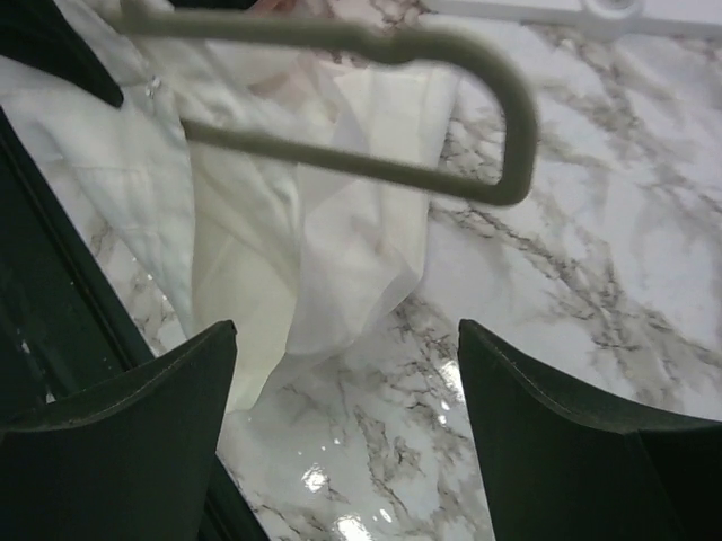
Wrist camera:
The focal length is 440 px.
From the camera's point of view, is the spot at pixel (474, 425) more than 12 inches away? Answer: No
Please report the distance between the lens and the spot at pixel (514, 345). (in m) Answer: Approximately 0.369 metres
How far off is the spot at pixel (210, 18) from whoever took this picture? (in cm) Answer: Approximately 17.9 centimetres
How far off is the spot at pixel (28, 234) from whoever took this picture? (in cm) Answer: Approximately 42.3 centimetres
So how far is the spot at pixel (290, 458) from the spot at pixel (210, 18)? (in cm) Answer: Approximately 31.2 centimetres
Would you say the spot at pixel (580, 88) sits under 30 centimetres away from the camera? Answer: No
